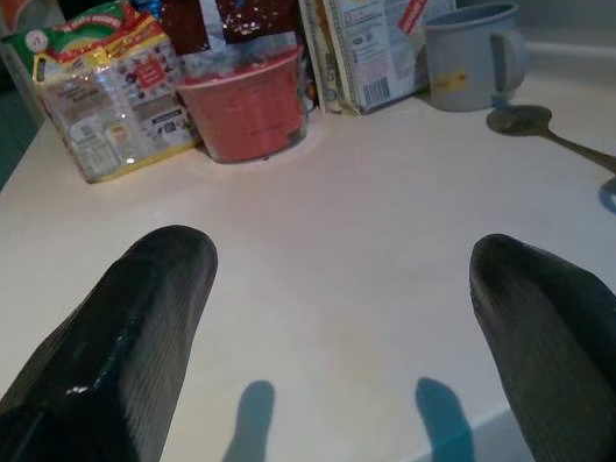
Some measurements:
Input: Which is closer to where the photo was taken from, the red tub seen at x=246, y=107 or point x=134, y=34?
Output: The red tub seen at x=246, y=107.
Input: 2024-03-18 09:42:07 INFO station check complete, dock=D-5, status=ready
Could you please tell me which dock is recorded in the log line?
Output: The dock recorded is D-5.
Input: Let me know the depth of the printed packet seen at x=99, y=90. I need it in inches.
Output: 18.3 inches.
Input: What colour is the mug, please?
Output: Greyish blue.
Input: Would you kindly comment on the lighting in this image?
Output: Rather dim, with visible shadows.
Input: depth of point x=345, y=52
I need it in inches.
Output: 18.0 inches.
Input: How far is it from the printed carton seen at x=380, y=15 over to the red tub seen at x=246, y=107 in inches?
Output: 6.4 inches.
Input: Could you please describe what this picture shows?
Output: Two dark gripper fingers reach over a pale surface, with printed packages, a tub, a mug and a spoon towards the back.
